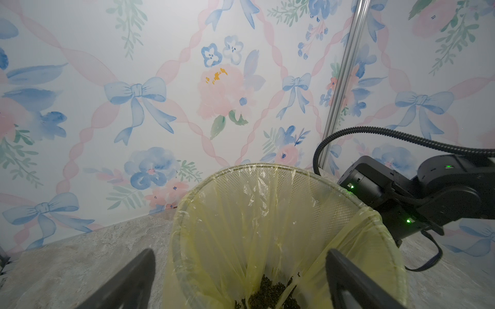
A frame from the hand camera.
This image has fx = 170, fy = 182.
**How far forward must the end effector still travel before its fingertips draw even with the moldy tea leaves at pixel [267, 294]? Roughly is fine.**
0.13 meters

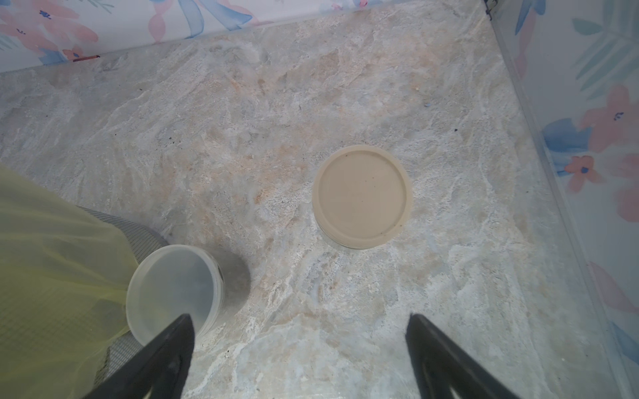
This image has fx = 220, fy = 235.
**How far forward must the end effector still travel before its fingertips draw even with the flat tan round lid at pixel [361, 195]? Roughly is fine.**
0.10 meters

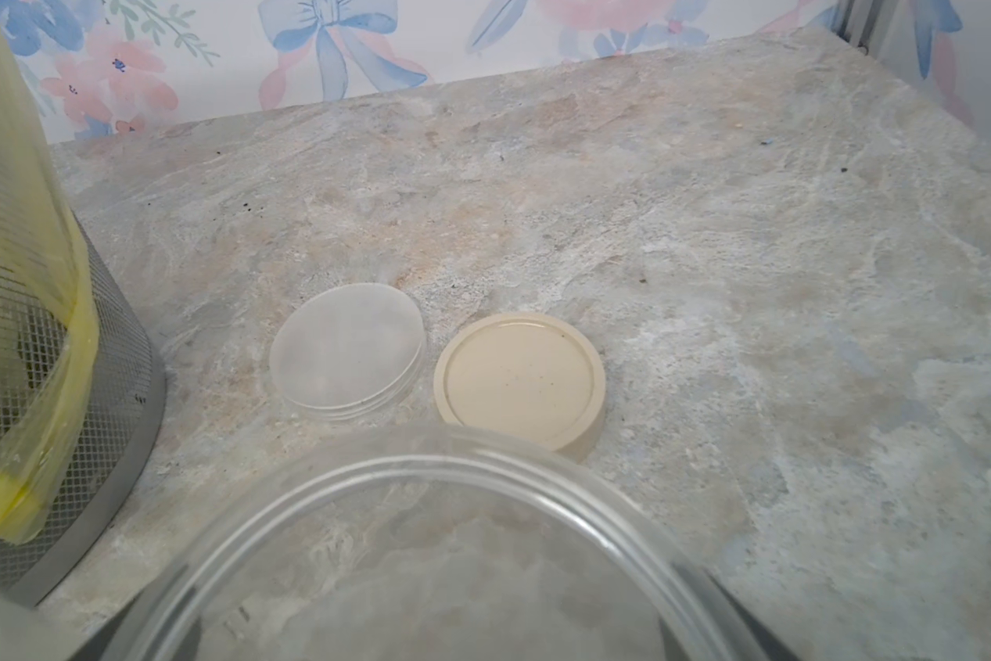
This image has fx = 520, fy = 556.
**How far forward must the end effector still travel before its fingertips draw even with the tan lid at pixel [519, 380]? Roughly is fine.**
0.14 meters

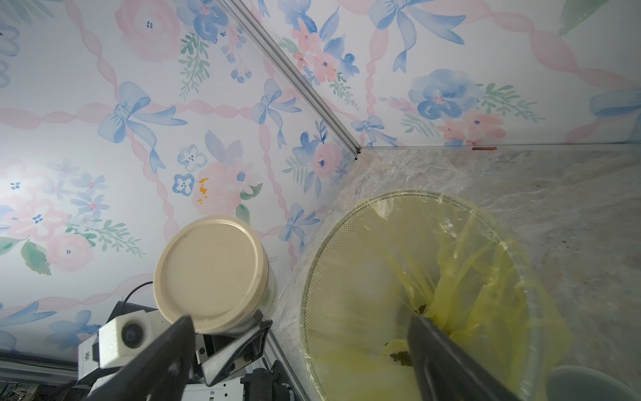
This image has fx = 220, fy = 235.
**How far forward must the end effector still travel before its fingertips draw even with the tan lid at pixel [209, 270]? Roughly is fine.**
0.06 meters

